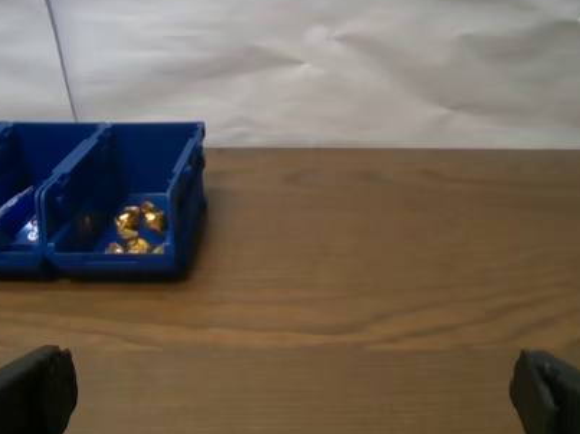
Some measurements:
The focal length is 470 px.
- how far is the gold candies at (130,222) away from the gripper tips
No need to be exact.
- 33 centimetres
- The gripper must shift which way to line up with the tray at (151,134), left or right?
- left
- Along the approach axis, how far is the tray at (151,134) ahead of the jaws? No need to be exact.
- 33 centimetres
